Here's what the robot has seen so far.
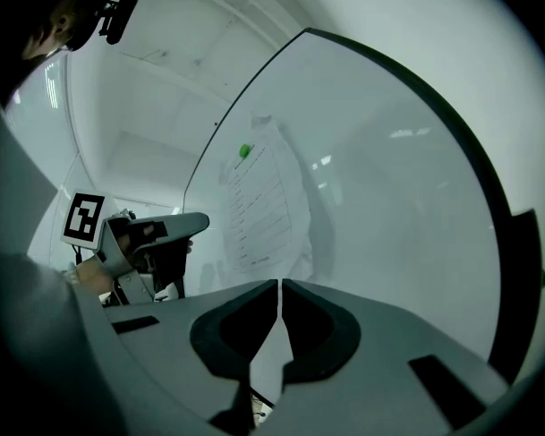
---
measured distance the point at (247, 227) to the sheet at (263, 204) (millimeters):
53
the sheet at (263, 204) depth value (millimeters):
205
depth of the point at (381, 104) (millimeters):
87
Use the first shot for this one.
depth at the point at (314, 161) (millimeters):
145
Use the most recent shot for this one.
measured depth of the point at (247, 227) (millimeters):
231
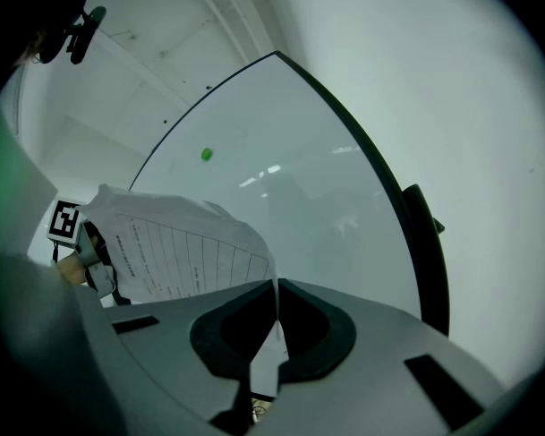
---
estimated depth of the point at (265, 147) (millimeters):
216
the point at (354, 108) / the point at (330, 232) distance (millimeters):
204
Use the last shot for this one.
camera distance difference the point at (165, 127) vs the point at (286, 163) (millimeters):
1722
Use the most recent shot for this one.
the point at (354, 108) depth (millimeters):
159
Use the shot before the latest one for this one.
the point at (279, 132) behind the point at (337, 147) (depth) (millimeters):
71
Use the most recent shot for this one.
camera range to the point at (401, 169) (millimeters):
125
